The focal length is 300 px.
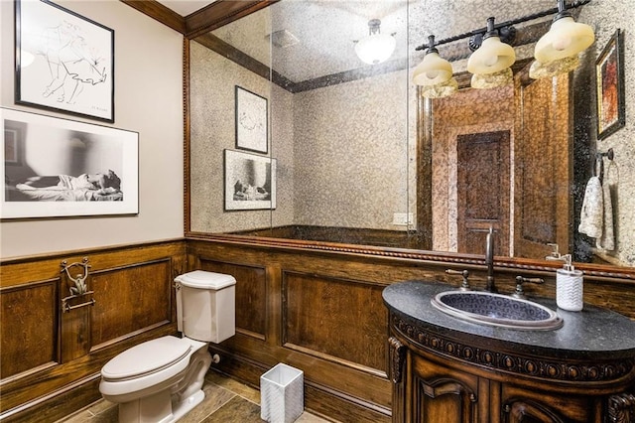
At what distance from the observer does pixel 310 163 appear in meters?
2.04

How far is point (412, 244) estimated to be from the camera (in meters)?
1.65

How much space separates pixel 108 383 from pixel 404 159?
6.52ft

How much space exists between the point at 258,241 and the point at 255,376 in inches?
38.5

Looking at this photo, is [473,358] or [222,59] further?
[222,59]

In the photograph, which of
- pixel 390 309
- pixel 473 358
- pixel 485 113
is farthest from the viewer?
pixel 485 113

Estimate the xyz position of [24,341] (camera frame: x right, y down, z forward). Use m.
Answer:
(-1.62, 0.71, 1.65)

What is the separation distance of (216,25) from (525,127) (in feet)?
7.60

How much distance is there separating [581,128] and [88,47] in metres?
2.72

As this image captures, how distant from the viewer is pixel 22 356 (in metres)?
1.64

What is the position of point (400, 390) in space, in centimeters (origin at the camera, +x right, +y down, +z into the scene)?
(34, 73, 121)

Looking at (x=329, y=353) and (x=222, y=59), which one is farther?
(x=222, y=59)

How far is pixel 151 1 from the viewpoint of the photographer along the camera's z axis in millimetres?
2221

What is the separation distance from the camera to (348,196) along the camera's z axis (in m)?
1.91

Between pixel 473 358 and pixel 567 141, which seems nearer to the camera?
pixel 473 358

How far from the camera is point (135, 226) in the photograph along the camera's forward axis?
85.7 inches

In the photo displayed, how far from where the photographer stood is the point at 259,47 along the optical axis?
7.34ft

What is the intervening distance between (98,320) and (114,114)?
137cm

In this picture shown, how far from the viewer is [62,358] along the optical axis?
1.78 metres

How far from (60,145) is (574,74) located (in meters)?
2.68

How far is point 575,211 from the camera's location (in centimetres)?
128

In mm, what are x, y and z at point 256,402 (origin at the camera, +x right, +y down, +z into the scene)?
(-407, 1275, 1989)

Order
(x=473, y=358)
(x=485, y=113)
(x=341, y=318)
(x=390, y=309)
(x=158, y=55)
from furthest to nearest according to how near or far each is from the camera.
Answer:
(x=158, y=55), (x=341, y=318), (x=485, y=113), (x=390, y=309), (x=473, y=358)
